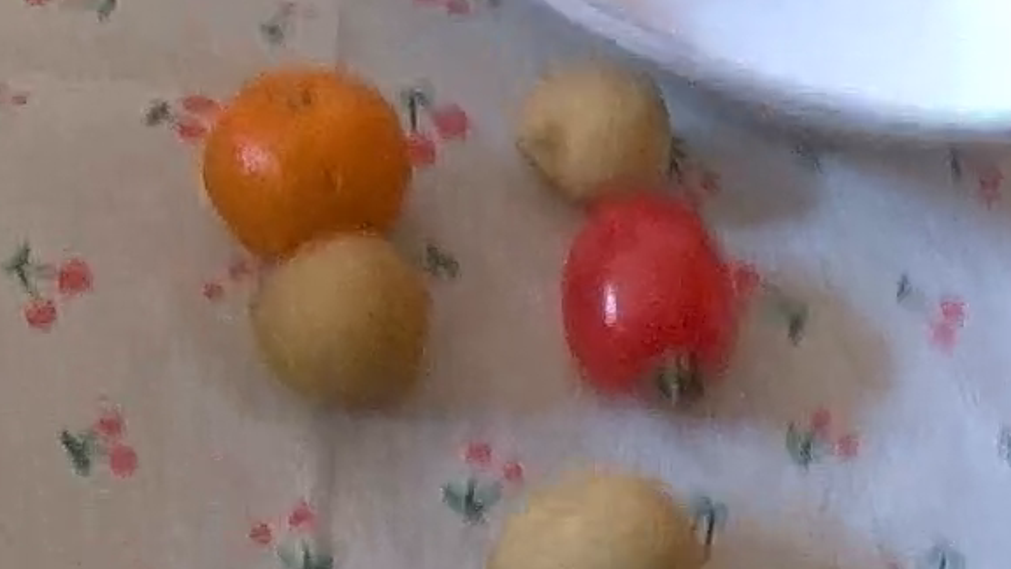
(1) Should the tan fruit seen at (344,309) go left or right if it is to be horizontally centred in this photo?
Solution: Right.
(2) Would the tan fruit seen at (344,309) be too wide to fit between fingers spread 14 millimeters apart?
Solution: Yes.
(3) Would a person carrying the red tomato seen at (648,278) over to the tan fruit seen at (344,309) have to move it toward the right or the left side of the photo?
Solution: Left.
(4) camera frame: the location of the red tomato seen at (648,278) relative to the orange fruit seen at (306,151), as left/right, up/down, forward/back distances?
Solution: Right 52 millimeters, then down 19 millimeters, then forward 12 millimeters.
